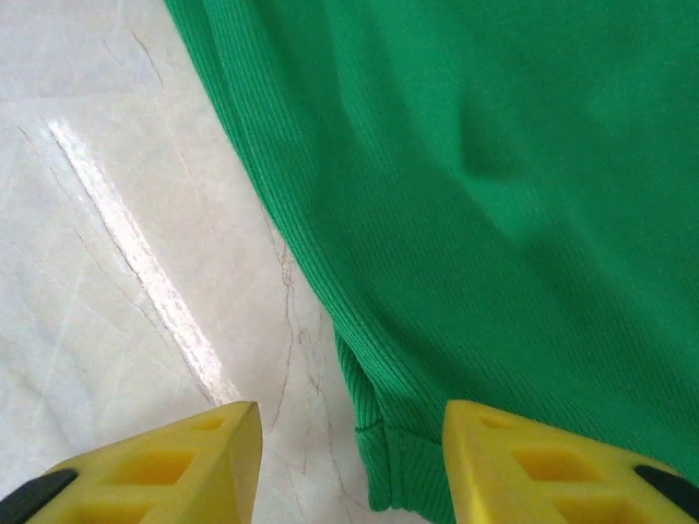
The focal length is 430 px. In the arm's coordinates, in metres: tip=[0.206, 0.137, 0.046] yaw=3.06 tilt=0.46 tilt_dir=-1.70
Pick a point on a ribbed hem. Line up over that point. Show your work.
Ribbed hem: pixel (406, 472)
Where the gripper would land: (348, 386)
Gap right in the image ~ 0.016 m
Gap up in the image ~ -0.025 m
Image right, in the arm's axes = (cos(yaw), sin(yaw)) = (cos(3.06), sin(3.06)) = (-0.997, 0.082)
Image up, in the arm's axes = (-sin(yaw), cos(yaw)) = (-0.082, -0.997)
Move = gap right * image right + gap up * image up = 0.016 * (-0.997, 0.082) + (-0.025) * (-0.082, -0.997) = (-0.014, 0.026) m
New position = tip + move = (0.206, 0.137) + (-0.014, 0.026) = (0.192, 0.163) m
Length of the move = sqrt((-0.014)**2 + 0.026**2) = 0.030 m
Lined up already (within 0.02 m)? 0.030 >= 0.02, so no
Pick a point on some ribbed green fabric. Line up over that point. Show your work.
Ribbed green fabric: pixel (474, 169)
Where the gripper would land: (348, 386)
Gap right in the image ~ 0.037 m
Gap up in the image ~ 0.062 m
Image right, in the arm's axes = (cos(yaw), sin(yaw)) = (cos(3.06), sin(3.06)) = (-0.997, 0.082)
Image up, in the arm's axes = (-sin(yaw), cos(yaw)) = (-0.082, -0.997)
Move = gap right * image right + gap up * image up = 0.037 * (-0.997, 0.082) + 0.062 * (-0.082, -0.997) = (-0.042, -0.059) m
New position = tip + move = (0.206, 0.137) + (-0.042, -0.059) = (0.164, 0.078) m
Length of the move = sqrt((-0.042)**2 + (-0.059)**2) = 0.072 m
Lined up already (within 0.02 m)? 0.072 >= 0.02, so no
